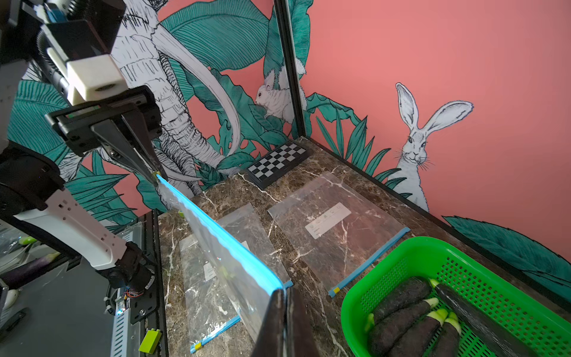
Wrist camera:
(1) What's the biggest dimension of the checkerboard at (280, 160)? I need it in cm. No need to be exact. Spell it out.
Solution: Twenty-four centimetres
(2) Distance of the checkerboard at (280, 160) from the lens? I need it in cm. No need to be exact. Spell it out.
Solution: Eighty centimetres
